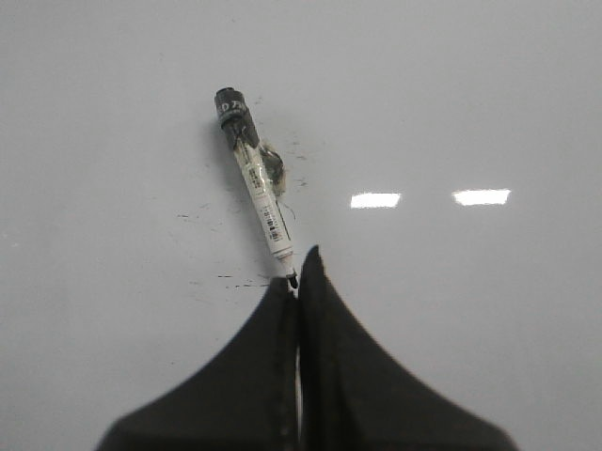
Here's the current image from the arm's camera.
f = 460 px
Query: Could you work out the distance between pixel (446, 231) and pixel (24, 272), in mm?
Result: 294
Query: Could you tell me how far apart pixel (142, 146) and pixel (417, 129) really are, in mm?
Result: 194
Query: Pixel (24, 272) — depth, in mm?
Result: 324
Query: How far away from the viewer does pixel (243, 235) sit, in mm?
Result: 322
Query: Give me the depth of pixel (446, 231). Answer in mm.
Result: 318
